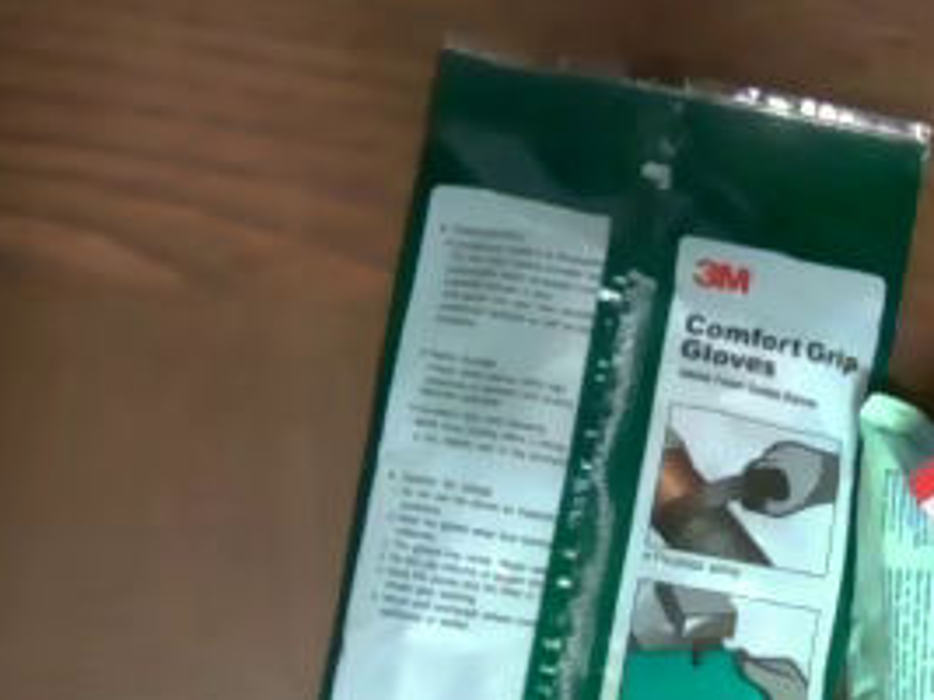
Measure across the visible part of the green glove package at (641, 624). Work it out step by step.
True size ≈ 13.2 cm
Endpoints: (345, 575), (838, 657)
Apparent size = √((838 - 345)² + (657 - 575)²) = 500 px
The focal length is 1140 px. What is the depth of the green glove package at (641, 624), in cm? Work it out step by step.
Distance = focal length × true size / apparent size = 1140 × 13.2 / 500 = 30.1 cm
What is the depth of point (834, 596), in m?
0.307
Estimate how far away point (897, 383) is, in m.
0.326
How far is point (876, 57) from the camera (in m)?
0.333
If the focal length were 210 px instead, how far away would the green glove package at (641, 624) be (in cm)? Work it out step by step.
Distance = focal length × true size / apparent size = 210 × 13.2 / 500 = 5.5 cm
